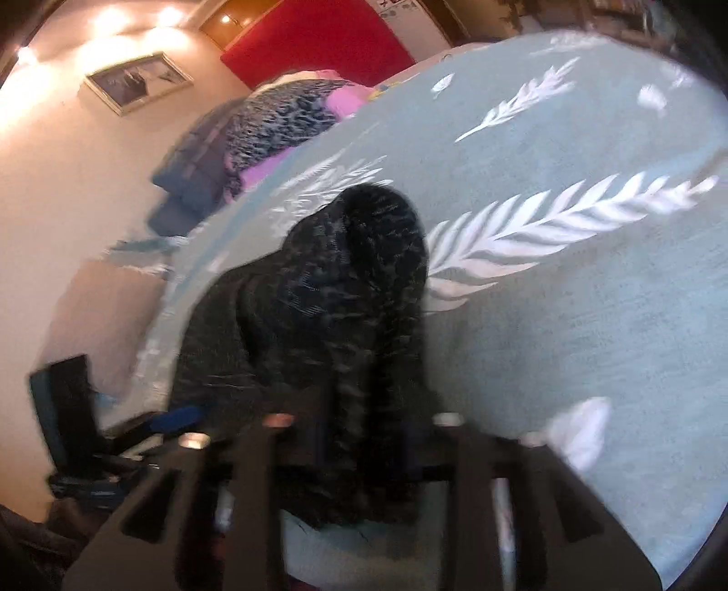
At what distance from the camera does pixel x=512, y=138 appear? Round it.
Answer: 0.24 m
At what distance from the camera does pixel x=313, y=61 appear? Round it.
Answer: 2.39 m
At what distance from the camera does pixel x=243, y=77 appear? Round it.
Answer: 2.53 m
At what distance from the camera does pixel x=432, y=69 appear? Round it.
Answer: 0.50 m
